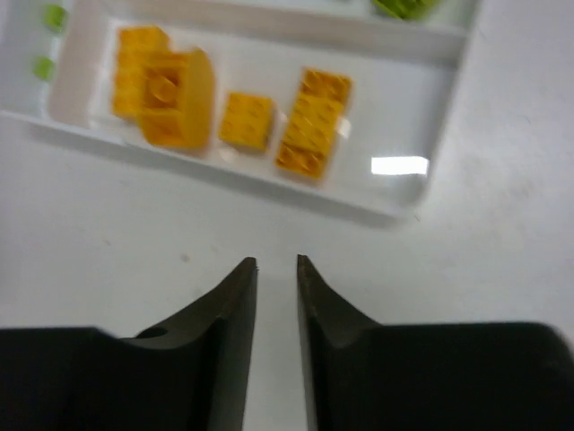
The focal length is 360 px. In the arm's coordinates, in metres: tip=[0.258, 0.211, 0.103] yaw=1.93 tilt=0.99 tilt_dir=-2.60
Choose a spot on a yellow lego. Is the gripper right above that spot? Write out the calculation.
Yellow lego: pixel (247, 120)
Where the gripper would land: (315, 258)
Gap right in the image ≈ -0.035 m
Gap up in the image ≈ 0.085 m
Image right, in the arm's axes = (cos(yaw), sin(yaw)) = (cos(1.93), sin(1.93)) = (-0.352, 0.936)
Image up, in the arm's axes = (-sin(yaw), cos(yaw)) = (-0.936, -0.352)
Move = gap right · image right + gap up · image up = -0.035 · (-0.352, 0.936) + 0.085 · (-0.936, -0.352) = (-0.067, -0.063) m
New position = tip + move = (0.258, 0.211) + (-0.067, -0.063) = (0.191, 0.148) m
Length of the move = √((-0.067)² + (-0.063)²) = 0.092 m
Lined up (within 0.02 m)? 0.092 ≥ 0.02, so no
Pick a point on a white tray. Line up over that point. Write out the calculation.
White tray: pixel (401, 65)
Where the gripper would land: (315, 258)
Gap right in the image ≈ 0.057 m
Gap up in the image ≈ 0.114 m
Image right, in the arm's axes = (cos(yaw), sin(yaw)) = (cos(1.93), sin(1.93)) = (-0.352, 0.936)
Image up, in the arm's axes = (-sin(yaw), cos(yaw)) = (-0.936, -0.352)
Move = gap right · image right + gap up · image up = 0.057 · (-0.352, 0.936) + 0.114 · (-0.936, -0.352) = (-0.127, 0.013) m
New position = tip + move = (0.258, 0.211) + (-0.127, 0.013) = (0.131, 0.224) m
Length of the move = √((-0.127)² + 0.013²) = 0.128 m
Already lined up (within 0.02 m)? 0.128 ≥ 0.02, so no
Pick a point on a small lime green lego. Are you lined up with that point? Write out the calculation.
Small lime green lego: pixel (55, 13)
Where the gripper would land: (315, 258)
Gap right in the image ≈ -0.199 m
Gap up in the image ≈ 0.192 m
Image right, in the arm's axes = (cos(yaw), sin(yaw)) = (cos(1.93), sin(1.93)) = (-0.352, 0.936)
Image up, in the arm's axes = (-sin(yaw), cos(yaw)) = (-0.936, -0.352)
Move = gap right · image right + gap up · image up = -0.199 · (-0.352, 0.936) + 0.192 · (-0.936, -0.352) = (-0.110, -0.254) m
New position = tip + move = (0.258, 0.211) + (-0.110, -0.254) = (0.148, -0.043) m
Length of the move = √((-0.110)² + (-0.254)²) = 0.277 m
Lined up (within 0.02 m)? 0.277 ≥ 0.02, so no
